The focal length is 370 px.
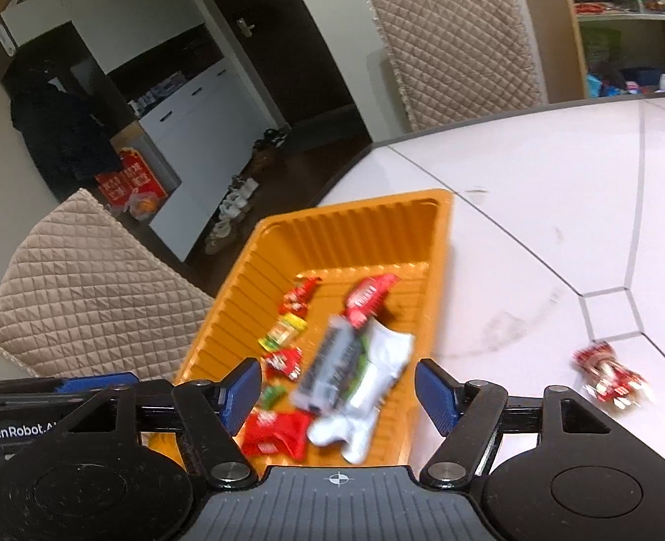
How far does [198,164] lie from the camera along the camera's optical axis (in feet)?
7.296

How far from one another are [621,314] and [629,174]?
0.629 feet

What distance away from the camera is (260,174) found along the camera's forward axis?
8.728 feet

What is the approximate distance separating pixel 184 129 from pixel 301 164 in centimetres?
84.1

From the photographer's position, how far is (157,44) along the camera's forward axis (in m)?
1.931

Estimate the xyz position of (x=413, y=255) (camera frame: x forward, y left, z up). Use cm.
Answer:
(34.8, -7.8, 1.5)

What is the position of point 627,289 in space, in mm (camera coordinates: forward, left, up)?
(229, -241, -15)

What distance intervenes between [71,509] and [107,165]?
7.413 ft

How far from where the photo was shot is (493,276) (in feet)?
1.001

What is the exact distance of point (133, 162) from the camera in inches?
74.60

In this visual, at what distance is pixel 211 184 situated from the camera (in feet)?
7.614

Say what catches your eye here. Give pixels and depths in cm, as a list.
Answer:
- flat red pack (275, 434): 25.8 cm
- long dark-and-silver bar (334, 370): 28.0 cm
- orange tray (440, 252): 26.1 cm
- pale table (561, 213): 31.4 cm

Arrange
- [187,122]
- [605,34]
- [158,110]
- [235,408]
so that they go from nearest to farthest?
1. [235,408]
2. [605,34]
3. [158,110]
4. [187,122]

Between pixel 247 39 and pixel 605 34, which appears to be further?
pixel 247 39

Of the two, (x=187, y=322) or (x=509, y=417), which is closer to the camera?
(x=509, y=417)

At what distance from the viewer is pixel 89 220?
711 millimetres

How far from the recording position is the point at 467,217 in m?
0.370

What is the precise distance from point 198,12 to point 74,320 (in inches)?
108.61
